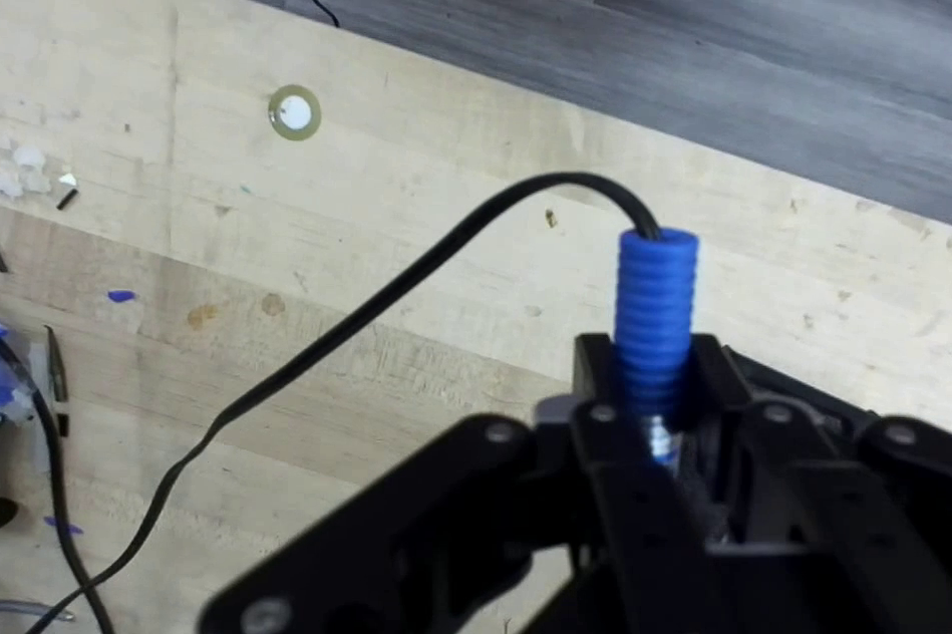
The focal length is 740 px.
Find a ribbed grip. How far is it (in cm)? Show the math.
Position in the image: (657, 262)
Edge pixels: (648, 415), (659, 241)
Size in pixels = sqrt((659 - 648)**2 + (415 - 241)**2) = 174 px
Physical size ~ 3.8 cm
Distance from the camera = focal length * physical size / size in pixels = 740 * 3.8 / 174 = 16.2 cm
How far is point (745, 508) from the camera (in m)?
0.130
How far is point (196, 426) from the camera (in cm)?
40.5
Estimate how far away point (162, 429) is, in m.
0.406
